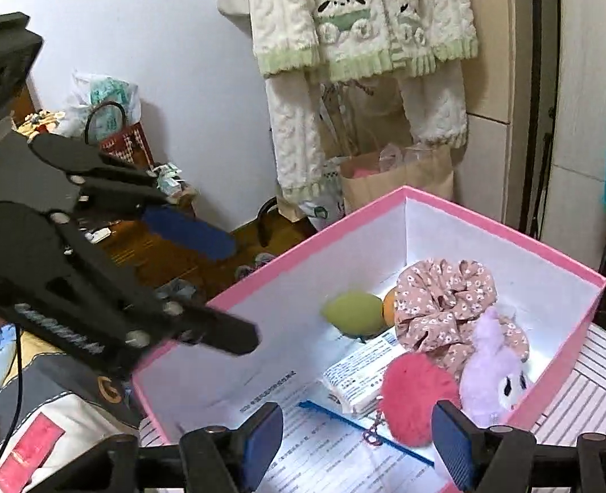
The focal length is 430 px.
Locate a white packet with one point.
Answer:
[362, 374]

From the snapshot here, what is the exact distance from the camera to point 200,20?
1212mm

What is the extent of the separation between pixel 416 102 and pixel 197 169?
0.758 m

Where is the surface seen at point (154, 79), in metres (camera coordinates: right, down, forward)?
(-0.474, -0.537, 1.214)

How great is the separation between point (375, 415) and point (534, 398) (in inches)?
4.80

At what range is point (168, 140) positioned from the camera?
132.9 cm

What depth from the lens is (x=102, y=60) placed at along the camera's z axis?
1.091m

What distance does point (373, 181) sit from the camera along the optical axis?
41.54 inches

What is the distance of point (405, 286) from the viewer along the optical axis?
12.36 inches

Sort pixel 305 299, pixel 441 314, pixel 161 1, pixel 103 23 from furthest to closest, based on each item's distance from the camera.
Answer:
1. pixel 161 1
2. pixel 103 23
3. pixel 305 299
4. pixel 441 314

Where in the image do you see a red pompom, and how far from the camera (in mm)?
[416, 397], 256 mm

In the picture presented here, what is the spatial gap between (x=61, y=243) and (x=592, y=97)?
3.179 feet

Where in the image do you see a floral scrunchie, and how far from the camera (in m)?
(442,296), 0.299 m

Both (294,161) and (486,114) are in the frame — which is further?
(486,114)

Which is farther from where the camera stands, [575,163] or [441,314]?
[575,163]

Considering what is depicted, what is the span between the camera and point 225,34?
1.281m

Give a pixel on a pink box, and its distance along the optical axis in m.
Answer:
(583, 320), 0.220 m

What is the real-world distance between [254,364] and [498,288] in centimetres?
21.5

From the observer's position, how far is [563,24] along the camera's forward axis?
2.271 ft

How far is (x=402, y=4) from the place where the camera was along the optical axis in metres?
0.837

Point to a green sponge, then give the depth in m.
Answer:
(354, 312), 0.361 m

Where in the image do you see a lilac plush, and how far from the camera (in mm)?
(495, 377), 245 mm

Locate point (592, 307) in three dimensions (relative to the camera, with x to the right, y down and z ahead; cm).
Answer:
(18.8, 3.3, 22.9)
